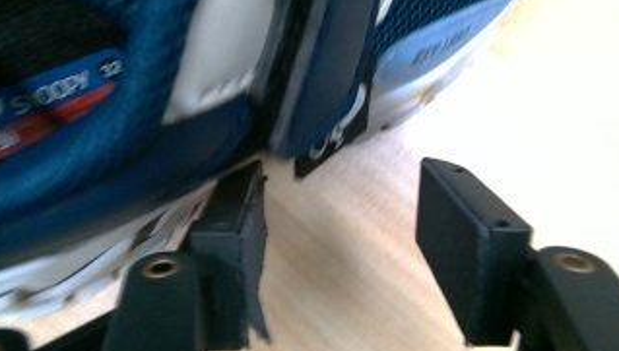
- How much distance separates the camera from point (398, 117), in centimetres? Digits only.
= 13.9
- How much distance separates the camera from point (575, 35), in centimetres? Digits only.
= 15.8
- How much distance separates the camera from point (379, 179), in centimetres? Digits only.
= 14.5
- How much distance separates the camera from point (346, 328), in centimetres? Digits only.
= 13.9
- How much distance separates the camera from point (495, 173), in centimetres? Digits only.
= 15.1
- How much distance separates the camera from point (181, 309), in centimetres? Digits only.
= 5.7
